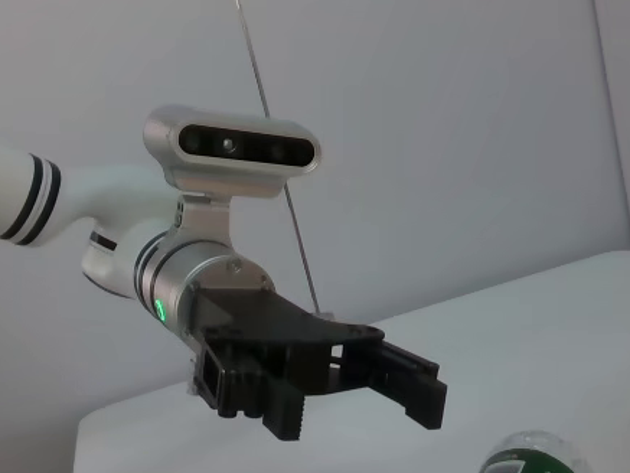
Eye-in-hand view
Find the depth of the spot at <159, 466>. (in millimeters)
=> approximately 672 millimeters
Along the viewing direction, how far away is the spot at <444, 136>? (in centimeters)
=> approximately 90.8 centimeters
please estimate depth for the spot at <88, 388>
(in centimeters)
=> approximately 86.3 centimeters
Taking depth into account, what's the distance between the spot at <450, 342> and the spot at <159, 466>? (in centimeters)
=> approximately 28.1 centimeters
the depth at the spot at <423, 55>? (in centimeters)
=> approximately 88.8 centimeters
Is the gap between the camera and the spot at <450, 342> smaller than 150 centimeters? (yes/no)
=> yes
